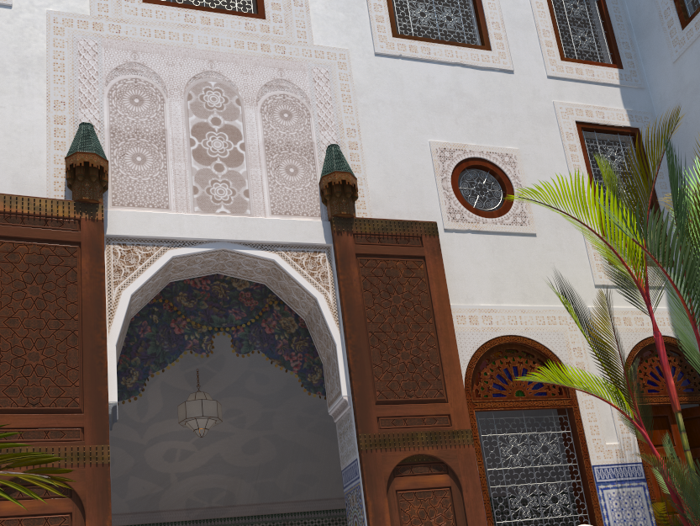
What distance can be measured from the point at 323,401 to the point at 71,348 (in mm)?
3000

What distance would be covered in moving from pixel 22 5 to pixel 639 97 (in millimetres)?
3627

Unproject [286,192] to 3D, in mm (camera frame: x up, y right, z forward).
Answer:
(347, -318, 3867)

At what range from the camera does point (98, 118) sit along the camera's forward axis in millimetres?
3753

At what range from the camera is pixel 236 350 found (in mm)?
3687

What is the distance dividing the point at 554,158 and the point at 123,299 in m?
2.63

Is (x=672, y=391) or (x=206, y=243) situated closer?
(x=672, y=391)

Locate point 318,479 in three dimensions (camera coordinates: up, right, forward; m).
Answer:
(-1.66, -0.24, 5.53)

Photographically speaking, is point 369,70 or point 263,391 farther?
point 263,391

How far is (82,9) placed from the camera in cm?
403

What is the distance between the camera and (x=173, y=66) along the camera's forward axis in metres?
4.02

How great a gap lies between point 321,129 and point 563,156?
58.7 inches

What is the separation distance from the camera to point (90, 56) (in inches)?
154

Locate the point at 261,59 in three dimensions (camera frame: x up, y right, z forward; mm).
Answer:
(1063, -469, 4214)

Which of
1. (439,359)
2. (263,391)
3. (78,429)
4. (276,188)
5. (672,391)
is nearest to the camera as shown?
(78,429)

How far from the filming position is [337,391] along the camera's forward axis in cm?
350

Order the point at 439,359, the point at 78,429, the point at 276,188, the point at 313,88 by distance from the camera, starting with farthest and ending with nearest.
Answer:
the point at 313,88 > the point at 276,188 > the point at 439,359 > the point at 78,429

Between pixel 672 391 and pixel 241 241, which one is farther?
pixel 241 241

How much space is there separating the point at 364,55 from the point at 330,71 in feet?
0.85

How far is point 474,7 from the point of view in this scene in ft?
16.2

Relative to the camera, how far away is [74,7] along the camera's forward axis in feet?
13.2

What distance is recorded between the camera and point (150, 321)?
3642 millimetres

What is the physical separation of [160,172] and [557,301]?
2.18 metres
